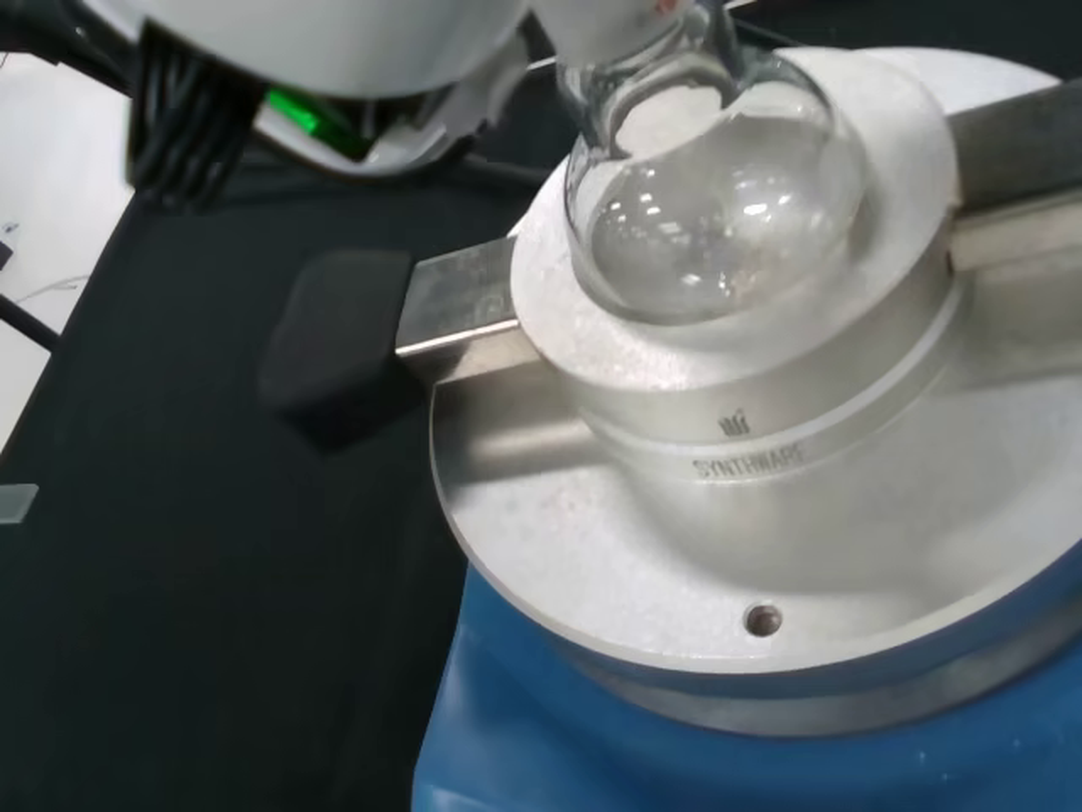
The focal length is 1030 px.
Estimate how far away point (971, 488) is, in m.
0.160
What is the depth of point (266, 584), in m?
0.341
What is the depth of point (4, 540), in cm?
41.5
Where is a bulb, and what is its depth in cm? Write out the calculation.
Location: (715, 186)
Edge pixels: (569, 235), (831, 104)
Size in the image = √((831 − 569)² + (235 − 104)²) = 293 px
Physical size ≈ 4.7 cm
Depth = focal length × physical size / size in the image = 1030 × 4.7 / 293 = 16.5 cm
